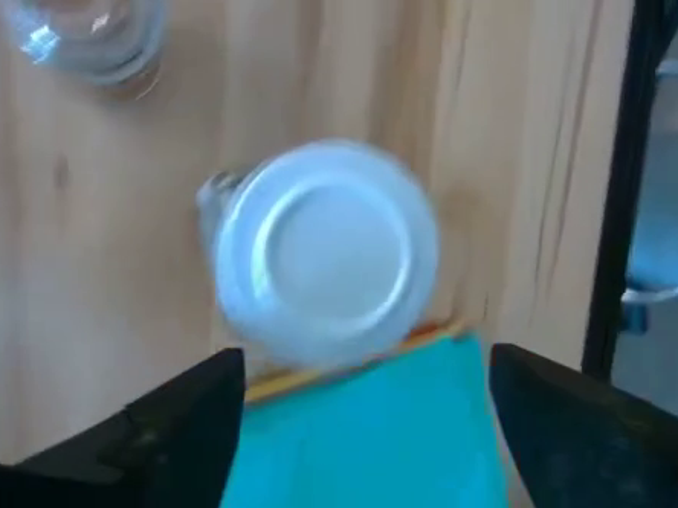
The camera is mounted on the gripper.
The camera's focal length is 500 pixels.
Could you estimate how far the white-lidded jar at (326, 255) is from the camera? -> About 9.4 centimeters.
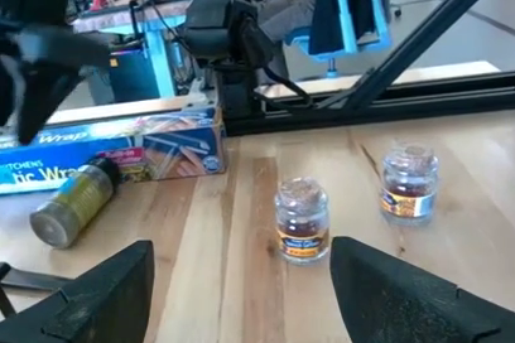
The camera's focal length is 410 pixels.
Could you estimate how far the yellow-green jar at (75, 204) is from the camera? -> About 39.1 centimeters.
